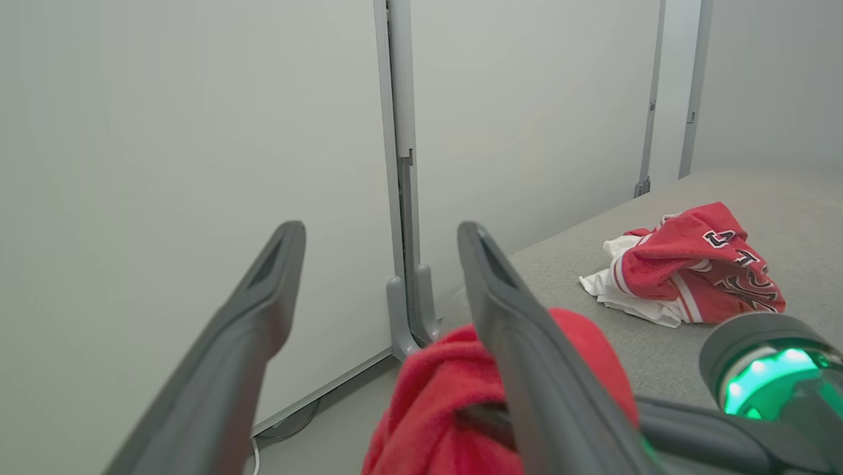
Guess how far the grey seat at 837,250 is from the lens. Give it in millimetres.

541 millimetres

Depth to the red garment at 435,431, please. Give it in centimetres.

8.8 centimetres

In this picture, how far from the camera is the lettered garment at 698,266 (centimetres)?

41.4 centimetres

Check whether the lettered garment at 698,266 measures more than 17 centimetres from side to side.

no

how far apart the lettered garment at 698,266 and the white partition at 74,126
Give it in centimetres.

72.5 centimetres

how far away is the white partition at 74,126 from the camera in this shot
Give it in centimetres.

47.0 centimetres

